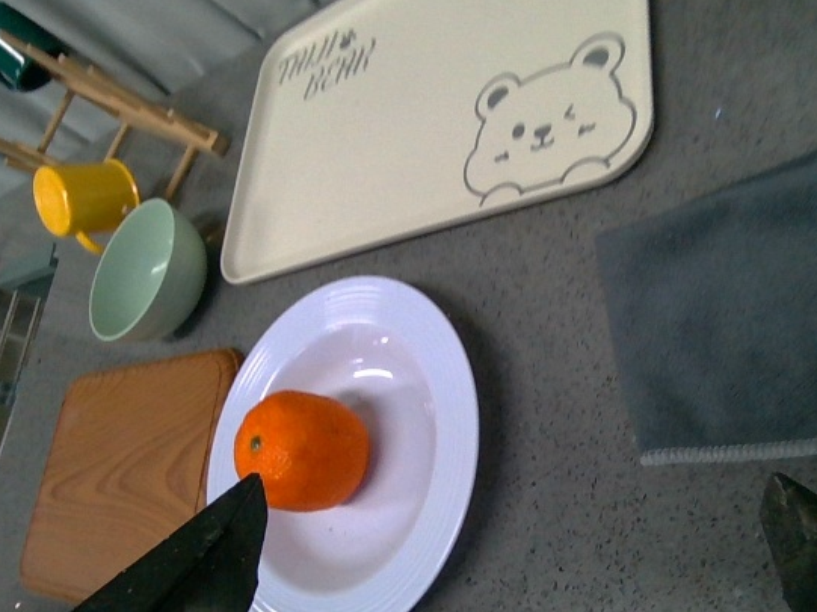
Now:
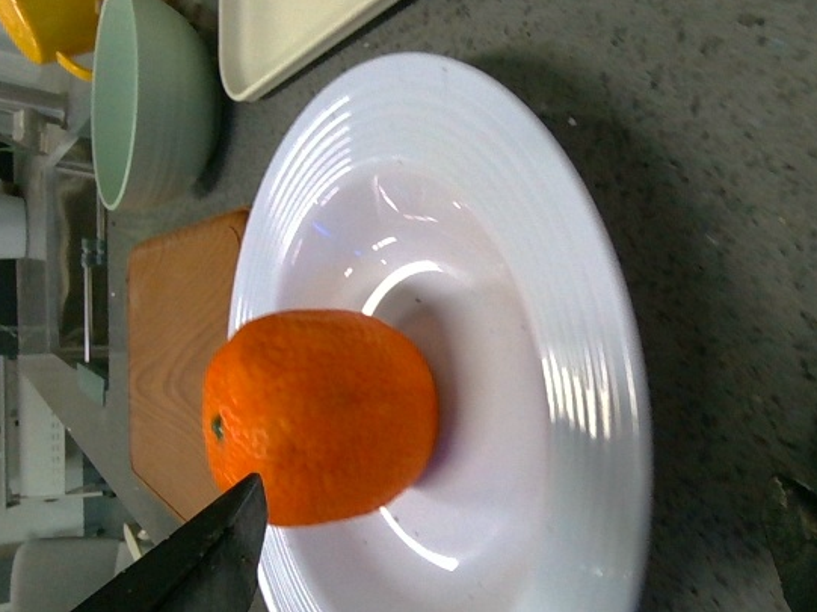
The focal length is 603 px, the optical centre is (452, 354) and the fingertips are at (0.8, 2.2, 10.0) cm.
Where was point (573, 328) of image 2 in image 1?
[452, 403]
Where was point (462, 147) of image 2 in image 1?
[405, 319]
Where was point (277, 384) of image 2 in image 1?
[300, 416]
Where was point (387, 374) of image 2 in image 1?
[351, 423]
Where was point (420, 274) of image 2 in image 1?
[362, 384]
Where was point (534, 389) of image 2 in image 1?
[427, 435]
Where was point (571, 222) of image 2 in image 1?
[453, 352]
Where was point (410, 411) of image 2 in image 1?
[360, 443]
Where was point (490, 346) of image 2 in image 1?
[402, 420]
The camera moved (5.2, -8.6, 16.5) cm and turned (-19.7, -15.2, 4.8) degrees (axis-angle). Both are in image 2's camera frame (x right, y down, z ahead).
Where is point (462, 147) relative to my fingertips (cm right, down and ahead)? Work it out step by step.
Same point in image 1: (405, 319)
Lens distortion: small
Corrected for the turn = (405, 319) rotated by (19.7, 15.2, -4.8) degrees = (558, 92)
Shift in x = 558 − 462 = 96 px
Pixels from centre = 558 − 452 = 106 px
Depth = (focal length × move right − pixels from centre × move ahead) ÷ shift = (603 × 5.2 − 106 × 16.5) ÷ 96 = (3135.6 − 1749) ÷ 96 = 1386.6 ÷ 96 = 14.4 cm
Right of the camera = (x − centre x) × depth ÷ focal length = (462 − 452) × 14.4 ÷ 603 = 0.2 cm
Down from the camera = (y − centre y) × depth ÷ focal length = (147 − 354) × 14.4 ÷ 603 = -4.9 cm
Offset = (right, down, depth) − fingertips = (0.2, -4.9, 14.4) − (0.8, 2.2, 10.0) = (-0.6, -7.1, 4.4) cm
Is that point where the fingertips would close? no
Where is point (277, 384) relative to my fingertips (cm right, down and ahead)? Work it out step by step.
Same point in image 1: (300, 416)
Lens distortion: small
Corrected for the turn = (300, 416) rotated by (19.7, 15.2, -4.8) degrees = (460, 212)
Shift in x = 460 − 277 = 183 px
Pixels from centre = 460 − 452 = 8 px
Depth = (focal length × move right − pixels from centre × move ahead) ÷ shift = (603 × 5.2 − 8 × 16.5) ÷ 183 = (3135.6 − 132) ÷ 183 = 3003.6 ÷ 183 = 16.4 cm
Right of the camera = (x − centre x) × depth ÷ focal length = (277 − 452) × 16.4 ÷ 603 = -4.8 cm
Down from the camera = (y − centre y) × depth ÷ focal length = (384 − 354) × 16.4 ÷ 603 = 0.8 cm
Offset = (right, down, depth) − fingertips = (-4.8, 0.8, 16.4) − (0.8, 2.2, 10.0) = (-5.6, -1.4, 6.4) cm
Is that point where the fingertips would close? no
